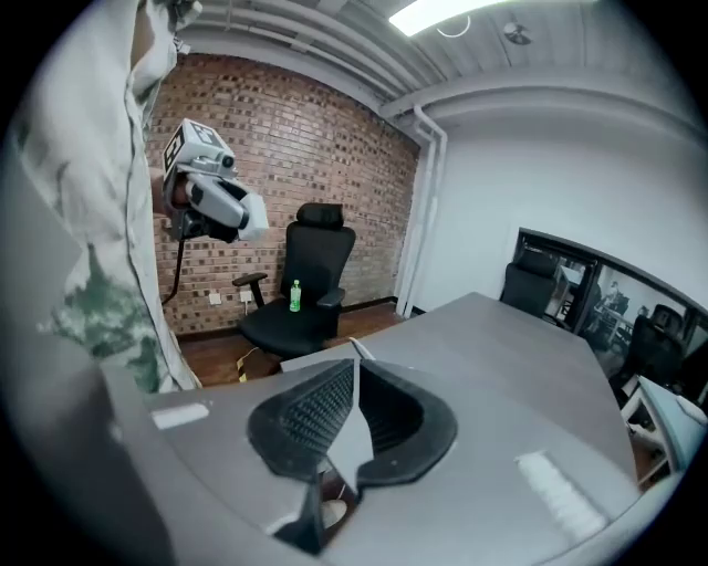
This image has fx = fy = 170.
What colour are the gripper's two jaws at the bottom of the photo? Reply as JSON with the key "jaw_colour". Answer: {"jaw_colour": "black"}
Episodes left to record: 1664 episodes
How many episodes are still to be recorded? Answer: 1664 episodes
Please report the distance between the lens and the green bottle at 295,297. Measure in mm. Roughly is fine. Answer: 981 mm.
Is distance camera to point 295,181 smaller than 560 mm? (yes/no) Answer: No.
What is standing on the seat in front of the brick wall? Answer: It is a green bottle.
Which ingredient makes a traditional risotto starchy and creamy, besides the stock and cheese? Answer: Short-grain rice, such as arborio
Check which of point 425,365 and the black office chair at 315,278 is farther from the camera. Answer: The black office chair at 315,278.
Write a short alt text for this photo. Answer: A fisheye view over a grey desk in an office with a brick wall, black chairs and a white robotic device on the left.
